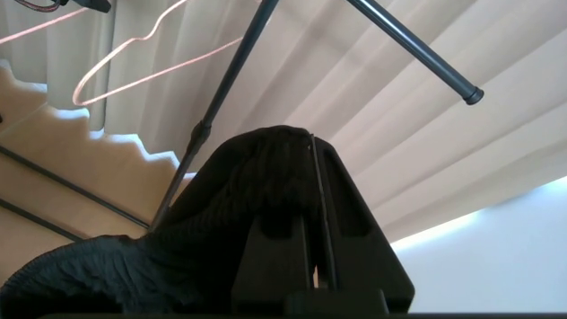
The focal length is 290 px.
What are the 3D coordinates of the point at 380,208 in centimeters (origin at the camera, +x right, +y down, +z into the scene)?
(41.3, 20.7, 124.5)

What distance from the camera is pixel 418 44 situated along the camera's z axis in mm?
380

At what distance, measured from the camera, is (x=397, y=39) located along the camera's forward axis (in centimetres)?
38.5

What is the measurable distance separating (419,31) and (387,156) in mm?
445

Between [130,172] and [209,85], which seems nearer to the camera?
[209,85]

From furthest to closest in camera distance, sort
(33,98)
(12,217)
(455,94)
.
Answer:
(33,98) > (12,217) > (455,94)

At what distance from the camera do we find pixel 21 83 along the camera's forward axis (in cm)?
123.6

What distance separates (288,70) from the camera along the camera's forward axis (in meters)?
0.93

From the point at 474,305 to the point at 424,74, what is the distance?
0.75 m

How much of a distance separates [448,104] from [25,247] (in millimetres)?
1425

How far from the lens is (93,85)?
3.483 feet

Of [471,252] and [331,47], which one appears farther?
[471,252]

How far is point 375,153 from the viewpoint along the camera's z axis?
3.395ft

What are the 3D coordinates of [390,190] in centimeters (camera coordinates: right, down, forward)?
(42.1, 12.0, 115.1)

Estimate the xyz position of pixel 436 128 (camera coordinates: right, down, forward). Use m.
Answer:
(0.467, -0.093, 0.891)

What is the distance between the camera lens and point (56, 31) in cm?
95.9

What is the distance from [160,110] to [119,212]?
0.45 metres

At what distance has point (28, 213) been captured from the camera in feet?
3.36

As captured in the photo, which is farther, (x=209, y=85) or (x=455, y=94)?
(x=209, y=85)

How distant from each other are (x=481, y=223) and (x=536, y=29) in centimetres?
68.6

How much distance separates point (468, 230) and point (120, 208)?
53.81 inches

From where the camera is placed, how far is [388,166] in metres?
1.06

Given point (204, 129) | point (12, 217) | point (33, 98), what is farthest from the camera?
point (33, 98)
